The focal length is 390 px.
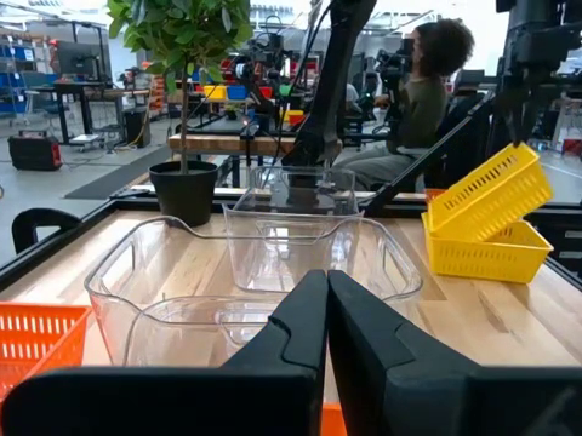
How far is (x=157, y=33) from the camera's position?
0.58 m

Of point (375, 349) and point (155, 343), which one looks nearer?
point (375, 349)

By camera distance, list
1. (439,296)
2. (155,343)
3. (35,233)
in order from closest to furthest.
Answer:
(155,343) < (439,296) < (35,233)

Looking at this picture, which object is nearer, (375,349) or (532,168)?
(375,349)

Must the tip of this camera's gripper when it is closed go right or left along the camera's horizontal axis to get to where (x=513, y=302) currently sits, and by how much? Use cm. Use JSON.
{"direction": "right", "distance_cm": 27.0}

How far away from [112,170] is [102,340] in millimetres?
4944

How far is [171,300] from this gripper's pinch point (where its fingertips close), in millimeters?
414

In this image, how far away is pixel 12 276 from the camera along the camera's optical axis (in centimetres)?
52.0

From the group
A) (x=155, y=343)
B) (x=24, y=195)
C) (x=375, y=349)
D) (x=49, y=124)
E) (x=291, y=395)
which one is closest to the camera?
(x=291, y=395)

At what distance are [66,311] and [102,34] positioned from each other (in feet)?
18.29

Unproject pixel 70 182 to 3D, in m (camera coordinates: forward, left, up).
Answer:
(4.459, 2.490, 0.404)

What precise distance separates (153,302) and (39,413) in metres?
0.48

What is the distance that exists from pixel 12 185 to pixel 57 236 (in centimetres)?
455.5

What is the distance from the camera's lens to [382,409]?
0.200 ft

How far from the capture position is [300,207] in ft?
2.54

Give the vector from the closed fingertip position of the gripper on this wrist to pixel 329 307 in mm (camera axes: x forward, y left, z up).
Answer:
(-24, 3, 1)

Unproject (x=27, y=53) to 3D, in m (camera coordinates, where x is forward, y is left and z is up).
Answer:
(4.801, 3.213, 2.002)

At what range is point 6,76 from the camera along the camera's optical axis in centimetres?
474.1

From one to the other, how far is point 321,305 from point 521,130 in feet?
1.95

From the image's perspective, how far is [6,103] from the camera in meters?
4.80

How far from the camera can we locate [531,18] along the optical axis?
51.8cm

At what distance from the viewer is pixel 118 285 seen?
51.8cm

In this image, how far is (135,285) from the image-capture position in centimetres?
51.9

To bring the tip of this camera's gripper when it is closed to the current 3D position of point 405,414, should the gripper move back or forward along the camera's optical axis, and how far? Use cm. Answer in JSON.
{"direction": "back", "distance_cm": 5.7}

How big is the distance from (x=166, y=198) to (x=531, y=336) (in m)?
0.58

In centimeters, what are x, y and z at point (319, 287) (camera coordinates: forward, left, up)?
(9.1, -0.7, -1.6)

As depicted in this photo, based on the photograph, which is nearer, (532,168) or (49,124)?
(532,168)
